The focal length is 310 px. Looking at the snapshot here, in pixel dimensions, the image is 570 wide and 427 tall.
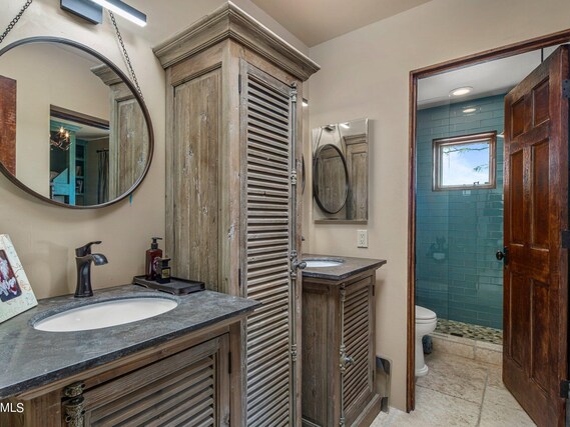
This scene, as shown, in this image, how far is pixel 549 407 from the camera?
6.00ft

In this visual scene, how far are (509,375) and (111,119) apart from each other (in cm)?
306

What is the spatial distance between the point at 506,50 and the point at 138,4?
200cm

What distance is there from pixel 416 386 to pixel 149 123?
8.44 ft

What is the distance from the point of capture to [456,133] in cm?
337

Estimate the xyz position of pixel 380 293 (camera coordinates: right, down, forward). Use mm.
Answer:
(670, 567, 2235)

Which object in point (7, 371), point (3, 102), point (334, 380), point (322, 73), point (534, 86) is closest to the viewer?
point (7, 371)

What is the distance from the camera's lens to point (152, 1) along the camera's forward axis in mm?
1431

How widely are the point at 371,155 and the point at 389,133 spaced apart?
189 mm

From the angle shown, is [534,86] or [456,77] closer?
[534,86]

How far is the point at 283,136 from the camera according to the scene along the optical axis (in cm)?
151

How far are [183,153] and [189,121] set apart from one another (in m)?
0.15

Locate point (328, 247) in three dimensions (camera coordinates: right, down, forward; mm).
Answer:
(334, 266, 2453)

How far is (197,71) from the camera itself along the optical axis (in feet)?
4.40

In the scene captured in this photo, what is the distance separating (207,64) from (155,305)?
996 mm

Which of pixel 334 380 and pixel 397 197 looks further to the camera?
pixel 397 197

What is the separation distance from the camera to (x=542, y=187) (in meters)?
1.92

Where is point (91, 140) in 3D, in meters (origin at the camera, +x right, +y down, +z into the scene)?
(-0.78, -0.30, 1.23)

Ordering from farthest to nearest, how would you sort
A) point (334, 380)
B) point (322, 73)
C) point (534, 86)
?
point (322, 73) → point (534, 86) → point (334, 380)

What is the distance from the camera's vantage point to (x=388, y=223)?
7.23 ft

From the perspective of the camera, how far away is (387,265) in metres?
2.21

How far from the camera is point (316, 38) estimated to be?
2.45 m

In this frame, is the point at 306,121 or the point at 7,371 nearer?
the point at 7,371
